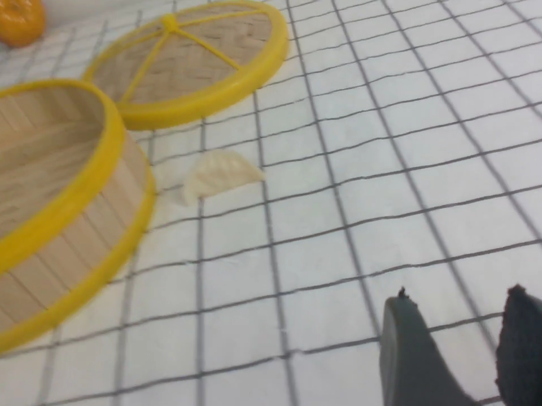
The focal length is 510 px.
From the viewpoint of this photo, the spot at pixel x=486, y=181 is 31.1 cm away.
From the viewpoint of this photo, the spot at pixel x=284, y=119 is 42.1 cm away.
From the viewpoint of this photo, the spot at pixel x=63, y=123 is 45.4 cm away.
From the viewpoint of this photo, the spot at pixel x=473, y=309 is 25.0 cm away.
